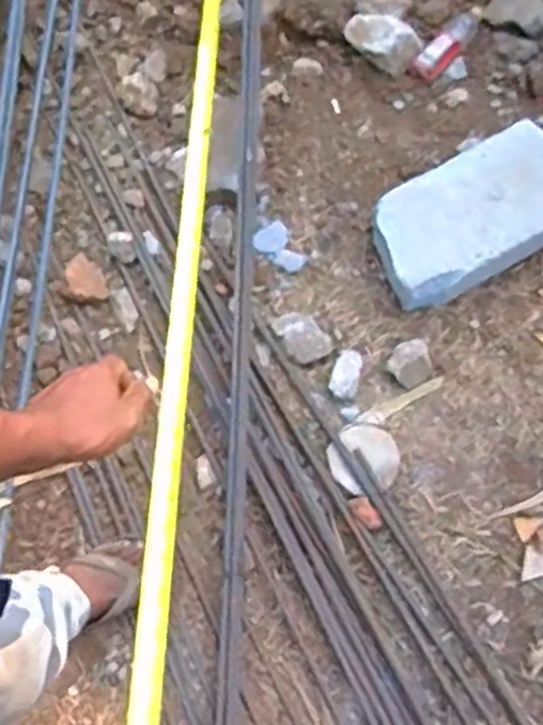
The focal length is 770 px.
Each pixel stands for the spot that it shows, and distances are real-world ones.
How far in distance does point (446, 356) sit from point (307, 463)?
0.306 meters

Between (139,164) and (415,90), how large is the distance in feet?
1.925

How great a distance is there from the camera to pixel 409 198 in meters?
1.364

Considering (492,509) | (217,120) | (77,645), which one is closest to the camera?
(77,645)

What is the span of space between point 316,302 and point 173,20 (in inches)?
28.98

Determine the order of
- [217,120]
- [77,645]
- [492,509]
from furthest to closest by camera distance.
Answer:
[217,120] > [492,509] > [77,645]

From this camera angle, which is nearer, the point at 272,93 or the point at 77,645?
the point at 77,645

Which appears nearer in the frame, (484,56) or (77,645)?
(77,645)

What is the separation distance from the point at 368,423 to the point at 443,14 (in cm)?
94.7

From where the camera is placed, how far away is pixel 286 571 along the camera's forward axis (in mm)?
1239

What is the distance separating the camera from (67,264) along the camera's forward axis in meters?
1.396

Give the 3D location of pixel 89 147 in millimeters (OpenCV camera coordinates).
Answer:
(-366, -432, 1504)

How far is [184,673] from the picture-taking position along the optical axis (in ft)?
3.835

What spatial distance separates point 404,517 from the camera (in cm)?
127.0

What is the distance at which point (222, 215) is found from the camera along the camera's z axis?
56.31 inches

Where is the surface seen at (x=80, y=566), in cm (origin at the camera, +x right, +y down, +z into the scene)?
(-27.5, 29.0, 114.1)

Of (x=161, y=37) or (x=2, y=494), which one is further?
(x=161, y=37)

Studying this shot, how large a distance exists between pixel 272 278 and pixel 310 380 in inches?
8.28

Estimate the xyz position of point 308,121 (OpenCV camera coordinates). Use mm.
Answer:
(77, -497, 1557)

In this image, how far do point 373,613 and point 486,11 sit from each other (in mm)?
1218

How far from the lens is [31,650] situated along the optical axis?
71.9cm

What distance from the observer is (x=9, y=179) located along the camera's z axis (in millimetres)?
1412

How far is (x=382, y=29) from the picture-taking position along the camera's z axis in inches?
60.06
